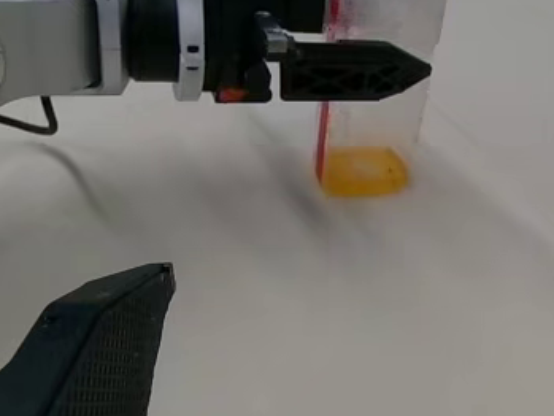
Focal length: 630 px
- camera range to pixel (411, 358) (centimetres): 27.4
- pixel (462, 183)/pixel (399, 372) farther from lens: pixel (462, 183)
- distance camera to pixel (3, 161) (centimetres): 38.3
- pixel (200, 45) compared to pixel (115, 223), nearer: pixel (200, 45)
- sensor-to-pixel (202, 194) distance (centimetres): 36.0
